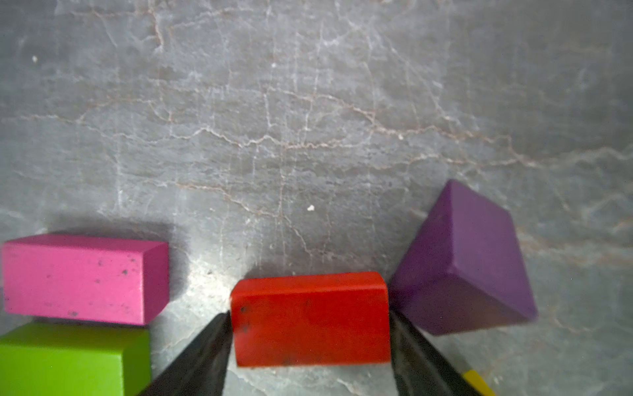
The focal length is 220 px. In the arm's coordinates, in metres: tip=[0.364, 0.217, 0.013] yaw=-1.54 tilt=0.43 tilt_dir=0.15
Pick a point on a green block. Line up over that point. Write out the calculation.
Green block: pixel (56, 359)
Where the gripper would land: (311, 323)
Error right in the picture ~ -0.105 m
Error up in the picture ~ -0.013 m
Picture right, in the arm's axes = (cos(yaw), sin(yaw)) = (cos(-1.54), sin(-1.54)) = (0.031, -1.000)
Picture up, in the arm's axes = (-sin(yaw), cos(yaw)) = (1.000, 0.031)
Move = error right * picture right + error up * picture up = -0.105 * (0.031, -1.000) + (-0.013) * (1.000, 0.031) = (-0.016, 0.105) m
New position = tip + move = (0.364, 0.217) + (-0.016, 0.105) = (0.348, 0.322) m
Length of the move = sqrt((-0.016)**2 + 0.105**2) = 0.106 m
Lined up already (within 0.02 m)? 0.106 >= 0.02, so no
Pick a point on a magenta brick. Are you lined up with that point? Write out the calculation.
Magenta brick: pixel (86, 278)
Where the gripper would land: (311, 323)
Error right in the picture ~ -0.089 m
Error up in the picture ~ 0.021 m
Picture right, in the arm's axes = (cos(yaw), sin(yaw)) = (cos(-1.54), sin(-1.54)) = (0.031, -1.000)
Picture up, in the arm's axes = (-sin(yaw), cos(yaw)) = (1.000, 0.031)
Move = error right * picture right + error up * picture up = -0.089 * (0.031, -1.000) + 0.021 * (1.000, 0.031) = (0.018, 0.090) m
New position = tip + move = (0.364, 0.217) + (0.018, 0.090) = (0.382, 0.307) m
Length of the move = sqrt(0.018**2 + 0.090**2) = 0.092 m
Lined up (within 0.02 m)? 0.092 >= 0.02, so no
